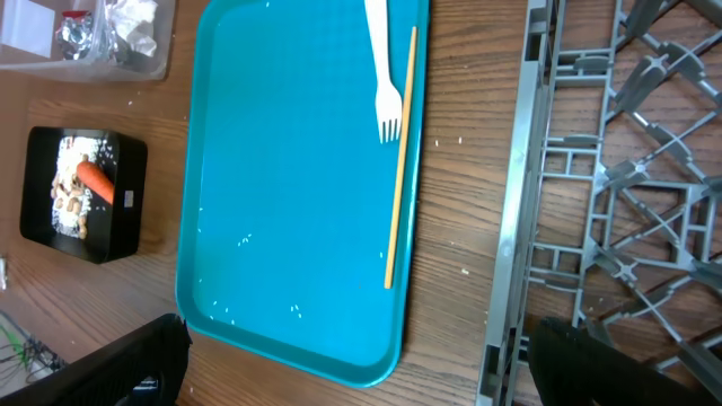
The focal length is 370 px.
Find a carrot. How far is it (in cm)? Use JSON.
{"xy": [95, 181], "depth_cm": 53.8}
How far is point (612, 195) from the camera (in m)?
0.248
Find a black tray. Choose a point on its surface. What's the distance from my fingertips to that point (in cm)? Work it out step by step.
Where the fingertips would meet: pixel (356, 335), depth ≈ 9.5 cm
Black tray: pixel (45, 214), depth ≈ 63.7 cm
Ahead = object depth - fingertip depth = 63.7 - 9.5 = 54.2 cm
Right of the fingertips ≈ -54.8 cm
Down from the fingertips ≈ -1.1 cm
Distance = √(ahead² + right² + down²) = √(54.2² + (-54.8)² + (-1.1)²) = 77.1 cm
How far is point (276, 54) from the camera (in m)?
0.412
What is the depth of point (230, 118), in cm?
44.3
